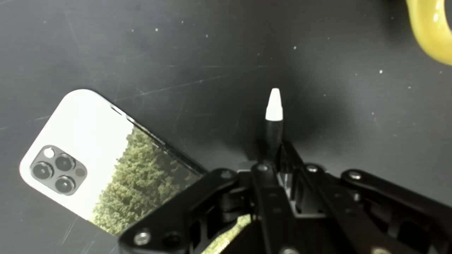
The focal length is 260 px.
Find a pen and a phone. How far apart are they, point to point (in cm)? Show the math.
Pen: pixel (273, 113), depth ~ 16.2 cm
Phone: pixel (97, 164), depth ~ 16.3 cm
Offset in the image plane ~ 11.5 cm
Depth offset = 16.3 - 16.2 = 0.1 cm
Total distance = sqrt(offset in the image plane**2 + depth offset**2) = sqrt(11.5**2 + 0.1**2) = 11.5 cm
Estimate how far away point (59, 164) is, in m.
0.162
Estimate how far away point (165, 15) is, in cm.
14.8
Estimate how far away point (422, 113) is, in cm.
16.9
